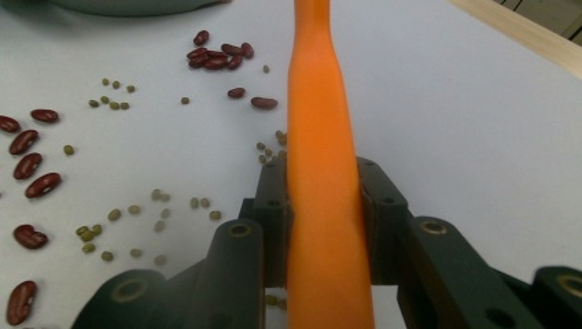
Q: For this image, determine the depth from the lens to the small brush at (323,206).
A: 79 millimetres
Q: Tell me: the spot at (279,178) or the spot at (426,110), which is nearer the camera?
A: The spot at (279,178)
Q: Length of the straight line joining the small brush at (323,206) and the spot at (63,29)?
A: 248 millimetres
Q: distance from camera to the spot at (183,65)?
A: 210 millimetres
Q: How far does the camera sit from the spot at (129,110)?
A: 183 millimetres
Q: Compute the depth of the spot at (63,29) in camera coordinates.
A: 217 millimetres
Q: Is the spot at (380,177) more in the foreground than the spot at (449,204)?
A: Yes
